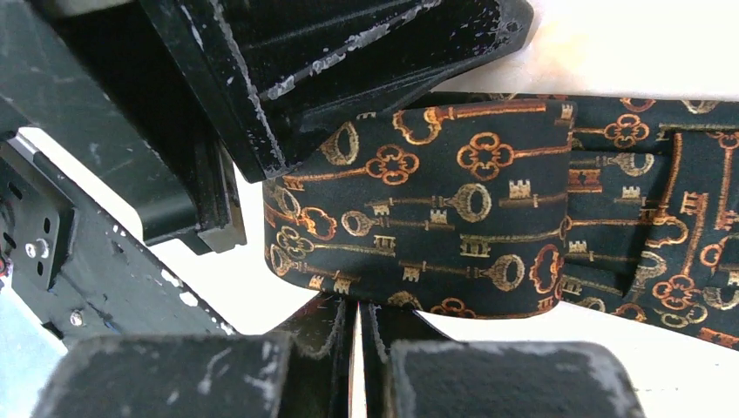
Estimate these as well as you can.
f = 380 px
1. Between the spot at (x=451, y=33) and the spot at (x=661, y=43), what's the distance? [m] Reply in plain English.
Measured in 3D, the distance from the spot at (x=451, y=33) to the spot at (x=661, y=43) is 0.058 metres.
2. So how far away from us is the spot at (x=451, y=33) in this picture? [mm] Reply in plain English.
The spot at (x=451, y=33) is at a depth of 94 millimetres.
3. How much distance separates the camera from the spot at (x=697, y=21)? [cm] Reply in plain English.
The distance between the lens and the spot at (x=697, y=21) is 9.6 centimetres.
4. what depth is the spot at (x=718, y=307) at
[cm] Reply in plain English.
The spot at (x=718, y=307) is at a depth of 9.9 centimetres.
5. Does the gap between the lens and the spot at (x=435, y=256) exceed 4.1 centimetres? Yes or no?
Yes
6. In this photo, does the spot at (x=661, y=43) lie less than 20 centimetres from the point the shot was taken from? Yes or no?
Yes
